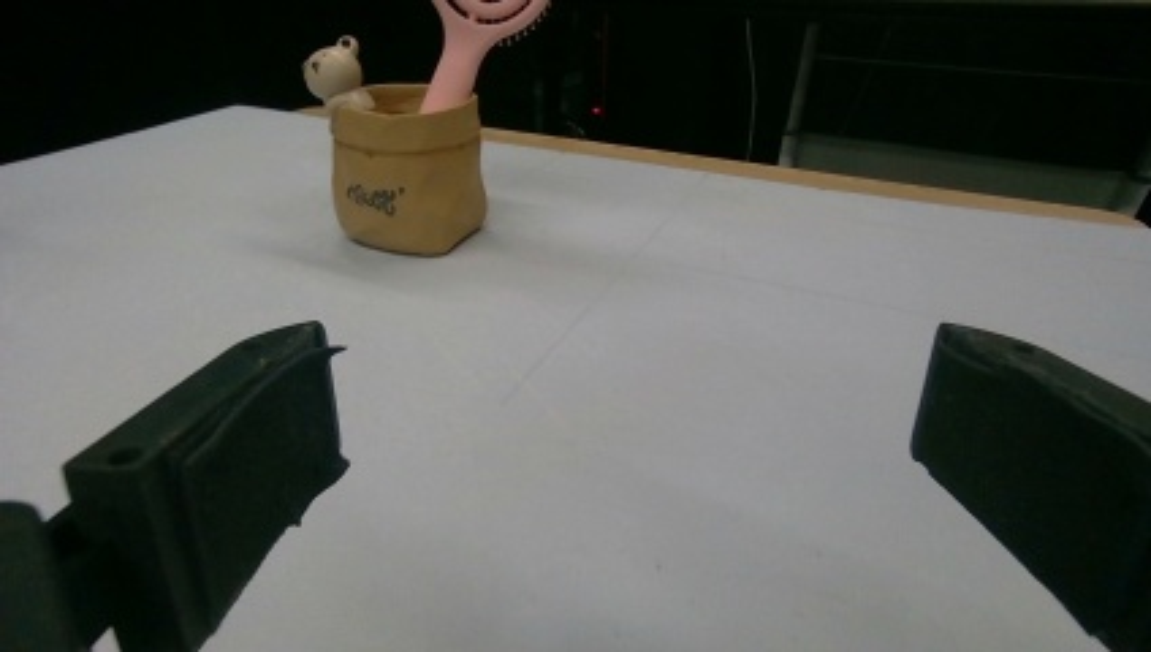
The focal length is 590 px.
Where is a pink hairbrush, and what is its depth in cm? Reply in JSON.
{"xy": [481, 31], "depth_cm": 30.7}
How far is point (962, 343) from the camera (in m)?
0.08
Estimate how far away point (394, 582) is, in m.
0.16
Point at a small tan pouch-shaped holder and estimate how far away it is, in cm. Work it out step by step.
Position in the image: (408, 196)
Edges: (335, 169), (479, 169)
Apparent size = 479 − 335 = 144 px
True size ≈ 7.5 cm
Distance from the camera = focal length × true size / apparent size = 590 × 7.5 / 144 = 30.7 cm
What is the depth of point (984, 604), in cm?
15.2
